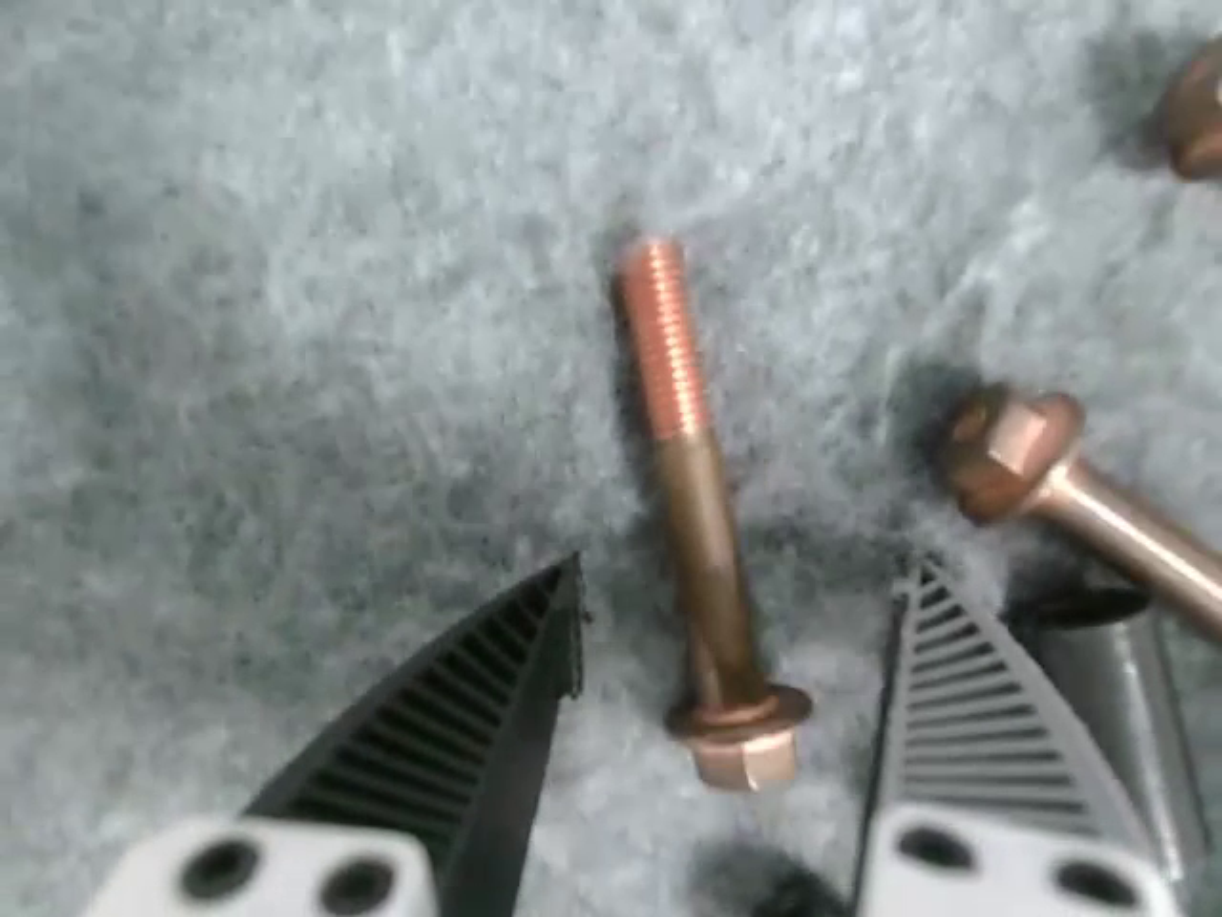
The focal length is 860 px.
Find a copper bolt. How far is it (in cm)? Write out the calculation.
Position in the image: (692, 518)
Edges: (615, 281), (759, 786)
Apparent size = √((759 - 615)² + (786 - 281)²) = 525 px
True size ≈ 7.1 cm
Depth = focal length · true size / apparent size = 860 · 7.1 / 525 = 11.6 cm
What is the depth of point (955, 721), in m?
0.089
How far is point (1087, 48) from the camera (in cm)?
11.8
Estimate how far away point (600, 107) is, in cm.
12.1
